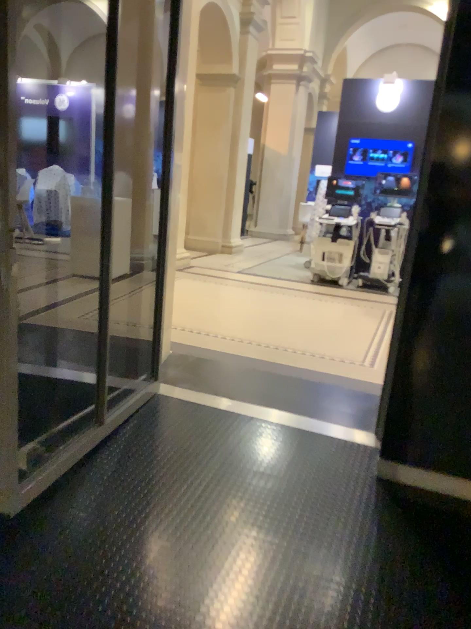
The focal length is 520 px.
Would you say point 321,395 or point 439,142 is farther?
point 321,395

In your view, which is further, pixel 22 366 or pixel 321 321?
pixel 321 321

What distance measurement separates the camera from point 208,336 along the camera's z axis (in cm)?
445

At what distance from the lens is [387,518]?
2215mm

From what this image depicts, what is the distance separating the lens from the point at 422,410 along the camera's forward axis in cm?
240

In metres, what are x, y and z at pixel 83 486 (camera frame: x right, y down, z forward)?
(-0.66, 0.78, 2.26)

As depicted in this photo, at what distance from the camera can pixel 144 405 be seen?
3.00 m

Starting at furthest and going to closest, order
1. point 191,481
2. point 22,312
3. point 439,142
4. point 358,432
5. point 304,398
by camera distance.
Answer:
1. point 304,398
2. point 358,432
3. point 191,481
4. point 439,142
5. point 22,312

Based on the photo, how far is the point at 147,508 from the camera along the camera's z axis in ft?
7.07

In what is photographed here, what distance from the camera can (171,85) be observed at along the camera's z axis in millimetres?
2859

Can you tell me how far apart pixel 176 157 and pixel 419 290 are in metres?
1.66

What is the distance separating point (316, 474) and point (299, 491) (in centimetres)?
17

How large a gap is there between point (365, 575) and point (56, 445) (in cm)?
141

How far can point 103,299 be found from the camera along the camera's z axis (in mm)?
2449

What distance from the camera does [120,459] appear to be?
8.09 ft

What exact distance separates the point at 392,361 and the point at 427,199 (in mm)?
825

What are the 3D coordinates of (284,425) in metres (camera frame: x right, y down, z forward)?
(0.28, 0.67, 2.94)

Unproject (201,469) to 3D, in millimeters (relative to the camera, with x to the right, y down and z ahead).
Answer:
(-159, 766, 2455)

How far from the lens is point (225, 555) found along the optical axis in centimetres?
194

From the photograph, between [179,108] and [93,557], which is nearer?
[93,557]

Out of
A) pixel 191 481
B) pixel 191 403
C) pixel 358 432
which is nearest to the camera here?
pixel 191 481

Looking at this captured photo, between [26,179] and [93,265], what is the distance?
0.70 meters

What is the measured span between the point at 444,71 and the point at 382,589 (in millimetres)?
2007
